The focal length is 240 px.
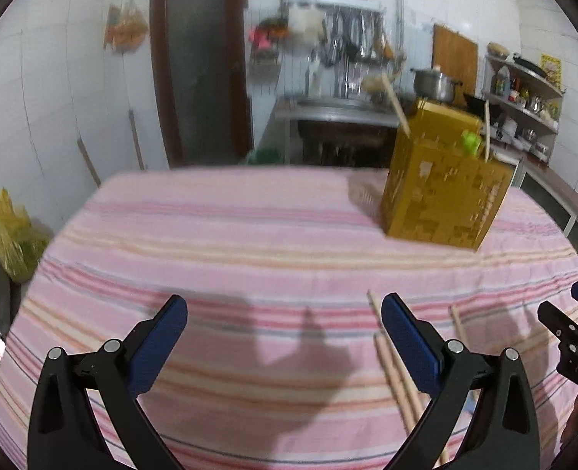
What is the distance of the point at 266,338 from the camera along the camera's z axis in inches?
7.13

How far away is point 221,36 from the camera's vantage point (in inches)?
40.03

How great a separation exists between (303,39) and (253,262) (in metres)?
1.294

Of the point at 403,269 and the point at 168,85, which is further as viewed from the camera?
the point at 168,85

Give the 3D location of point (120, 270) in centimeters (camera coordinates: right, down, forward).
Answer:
(-19.3, 4.2, 22.0)

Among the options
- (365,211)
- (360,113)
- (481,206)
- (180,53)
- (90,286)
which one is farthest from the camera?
(180,53)

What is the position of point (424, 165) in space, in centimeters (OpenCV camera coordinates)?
(14.3, -7.2, 21.3)

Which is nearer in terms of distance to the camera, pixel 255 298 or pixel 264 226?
pixel 255 298

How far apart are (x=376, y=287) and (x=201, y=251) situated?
0.620ft

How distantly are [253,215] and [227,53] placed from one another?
54.22 inches

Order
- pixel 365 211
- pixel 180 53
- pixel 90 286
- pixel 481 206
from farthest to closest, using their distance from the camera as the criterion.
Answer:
1. pixel 180 53
2. pixel 365 211
3. pixel 481 206
4. pixel 90 286

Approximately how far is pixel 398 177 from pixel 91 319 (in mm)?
375

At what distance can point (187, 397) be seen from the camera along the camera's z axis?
135mm

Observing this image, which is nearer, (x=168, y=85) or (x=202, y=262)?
(x=202, y=262)

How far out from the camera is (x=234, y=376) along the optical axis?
15.4 centimetres

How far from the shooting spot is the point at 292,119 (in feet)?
2.849

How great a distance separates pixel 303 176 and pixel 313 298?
0.230 metres

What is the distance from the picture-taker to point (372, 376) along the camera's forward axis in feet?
0.506

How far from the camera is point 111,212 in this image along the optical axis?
0.987 ft

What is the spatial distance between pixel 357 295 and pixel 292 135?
85.2 centimetres

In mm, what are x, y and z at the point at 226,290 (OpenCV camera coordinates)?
(-59, 53, 215)

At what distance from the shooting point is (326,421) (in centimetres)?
12.8

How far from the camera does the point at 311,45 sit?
41.63 inches
